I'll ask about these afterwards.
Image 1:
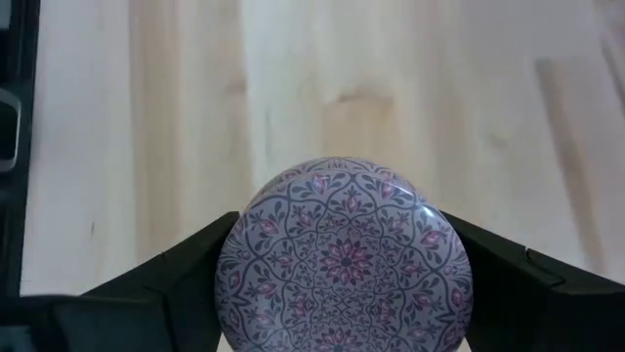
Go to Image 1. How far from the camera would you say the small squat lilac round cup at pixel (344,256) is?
Roughly 7.5 centimetres.
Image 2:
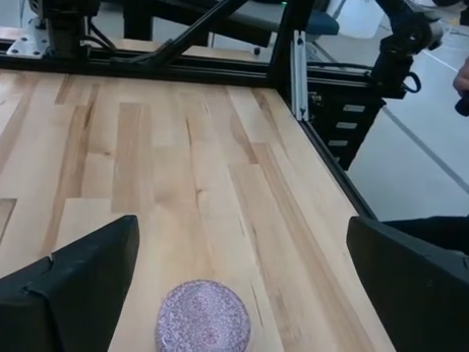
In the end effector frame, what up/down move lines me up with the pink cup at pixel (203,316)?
Around 10.7 centimetres down, I think.
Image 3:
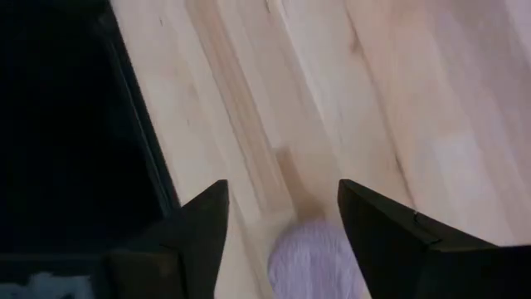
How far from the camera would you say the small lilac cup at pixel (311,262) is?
Somewhere near 17.1 centimetres.
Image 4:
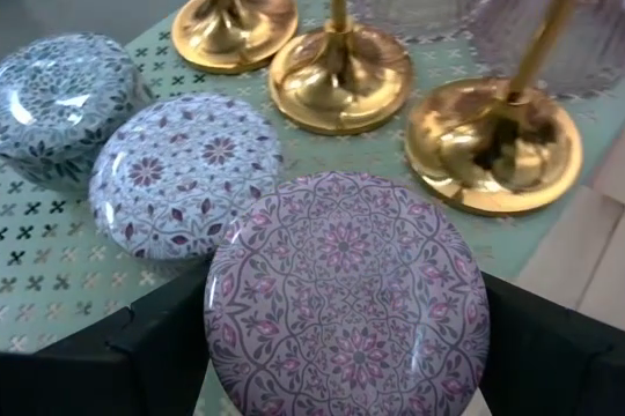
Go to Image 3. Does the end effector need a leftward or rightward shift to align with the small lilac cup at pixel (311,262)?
I'd say right.
